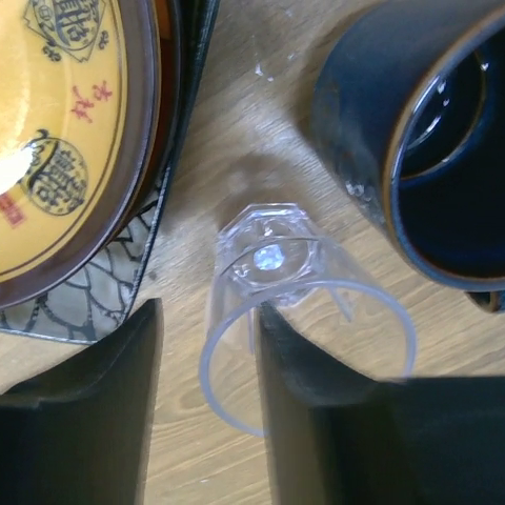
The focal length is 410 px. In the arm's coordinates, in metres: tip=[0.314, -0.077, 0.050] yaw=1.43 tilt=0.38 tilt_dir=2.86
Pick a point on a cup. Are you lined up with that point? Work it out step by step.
Cup: pixel (436, 113)
Spot straight below the gripper: (205, 259)
Offset right in the picture ~ 0.083 m
Offset up in the picture ~ 0.062 m
Picture right, in the arm's axes = (cos(yaw), sin(yaw)) = (cos(1.43), sin(1.43)) = (0.140, 0.990)
Picture up, in the arm's axes = (-sin(yaw), cos(yaw)) = (-0.990, 0.140)
Move = offset right * picture right + offset up * picture up = 0.083 * (0.140, 0.990) + 0.062 * (-0.990, 0.140) = (-0.050, 0.091) m
New position = tip + move = (0.314, -0.077) + (-0.050, 0.091) = (0.264, 0.014) m
Distance to move = sqrt((-0.050)**2 + 0.091**2) = 0.104 m
Lined up (within 0.02 m)? 0.104 >= 0.02, so no
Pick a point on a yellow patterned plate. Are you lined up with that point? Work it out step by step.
Yellow patterned plate: pixel (22, 102)
Spot straight below the gripper: (205, 259)
Offset right in the picture ~ -0.048 m
Offset up in the picture ~ 0.072 m
Picture right, in the arm's axes = (cos(yaw), sin(yaw)) = (cos(1.43), sin(1.43)) = (0.140, 0.990)
Picture up, in the arm's axes = (-sin(yaw), cos(yaw)) = (-0.990, 0.140)
Move = offset right * picture right + offset up * picture up = -0.048 * (0.140, 0.990) + 0.072 * (-0.990, 0.140) = (-0.078, -0.037) m
New position = tip + move = (0.314, -0.077) + (-0.078, -0.037) = (0.236, -0.114) m
Distance to move = sqrt((-0.078)**2 + (-0.037)**2) = 0.086 m
Lined up (within 0.02 m)? 0.086 >= 0.02, so no
